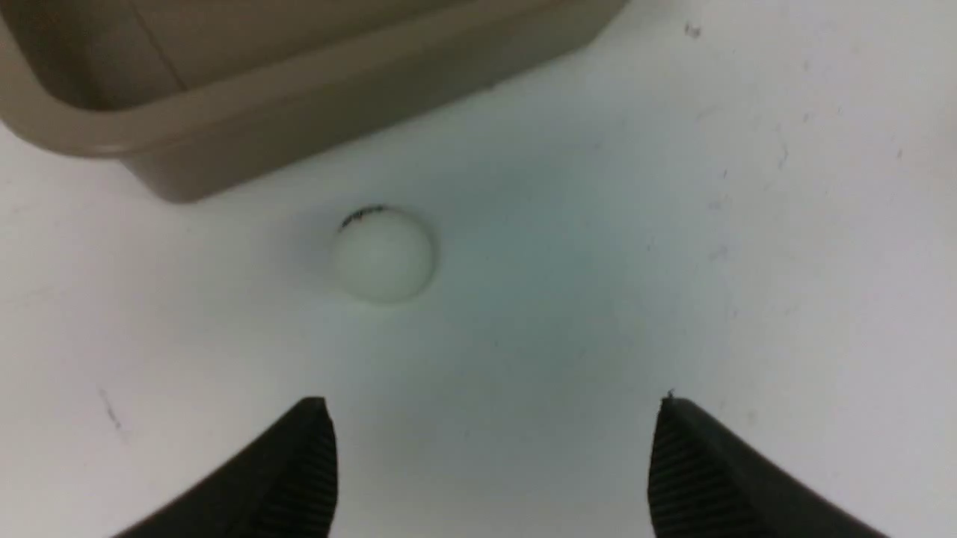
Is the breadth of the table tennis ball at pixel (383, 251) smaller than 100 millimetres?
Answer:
Yes
